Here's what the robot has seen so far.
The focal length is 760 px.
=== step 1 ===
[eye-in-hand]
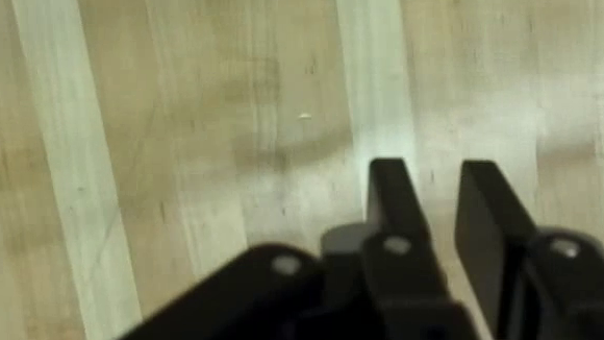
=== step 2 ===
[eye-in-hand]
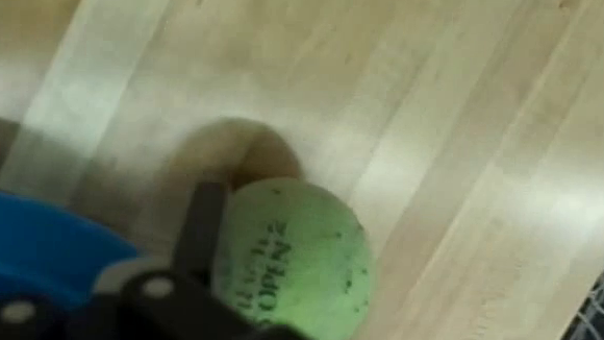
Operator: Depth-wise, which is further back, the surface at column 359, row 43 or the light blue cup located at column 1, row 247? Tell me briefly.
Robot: The more distant is the surface at column 359, row 43.
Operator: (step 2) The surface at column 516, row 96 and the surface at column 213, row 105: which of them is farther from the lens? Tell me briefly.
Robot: I'd go with the surface at column 516, row 96.
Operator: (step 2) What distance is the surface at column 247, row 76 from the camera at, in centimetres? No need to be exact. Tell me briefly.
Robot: Looks like 28 cm.
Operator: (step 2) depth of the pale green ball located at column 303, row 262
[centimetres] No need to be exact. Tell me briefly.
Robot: About 25 cm from the camera.
